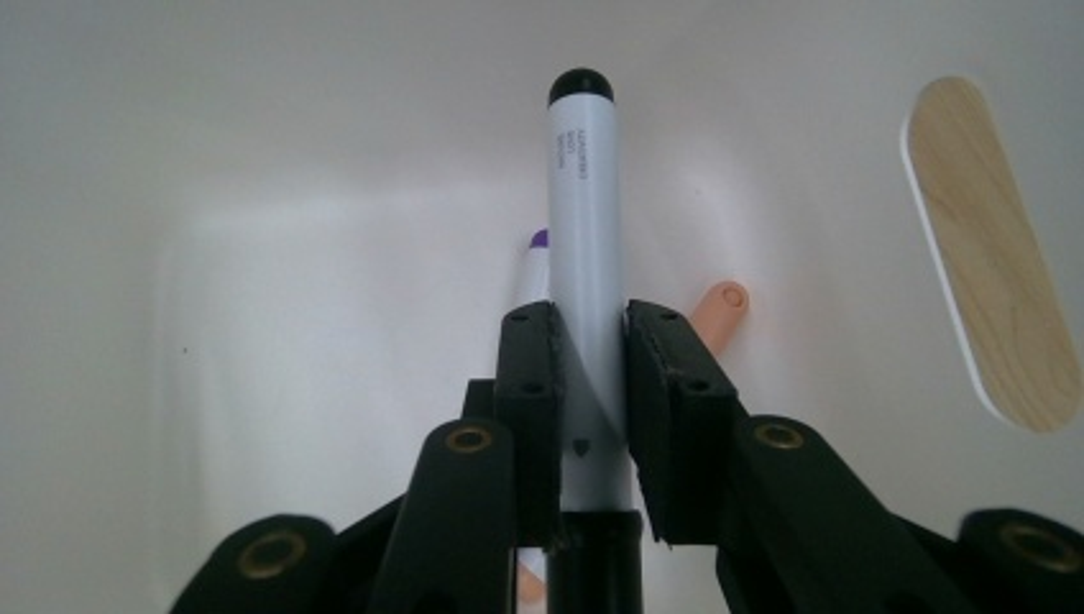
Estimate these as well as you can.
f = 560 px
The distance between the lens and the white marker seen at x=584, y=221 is 10.9 centimeters.
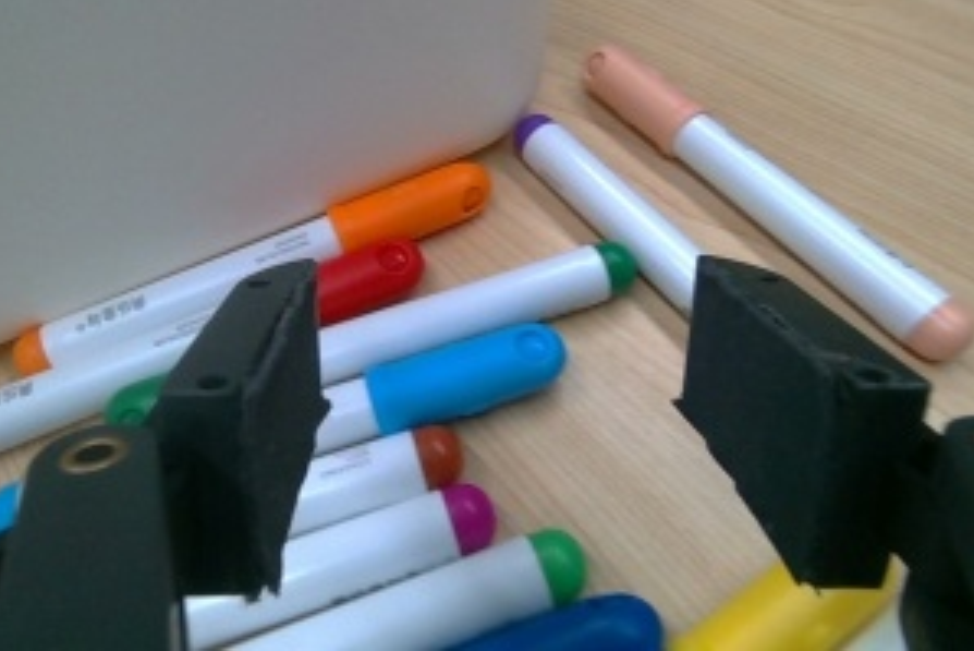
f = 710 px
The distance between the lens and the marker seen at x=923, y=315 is 16.5 centimeters.
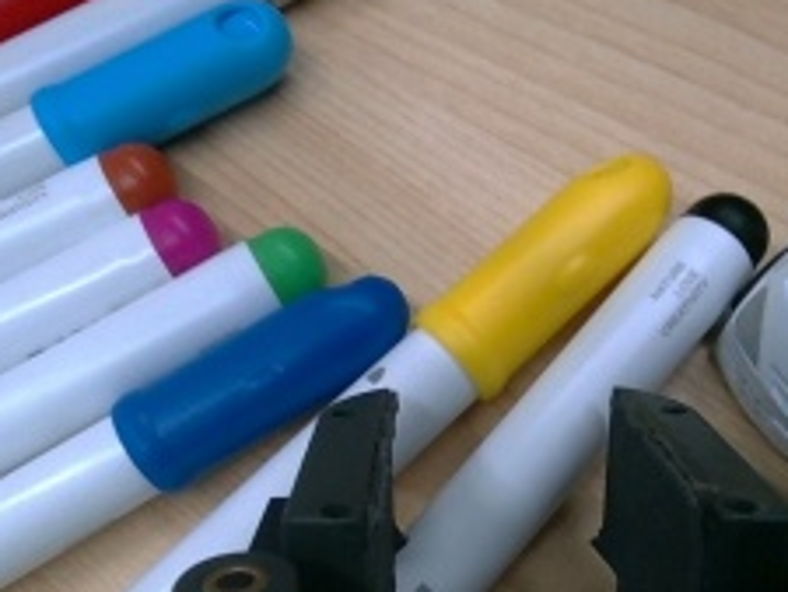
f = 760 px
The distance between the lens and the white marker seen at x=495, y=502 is 10.8 centimeters.
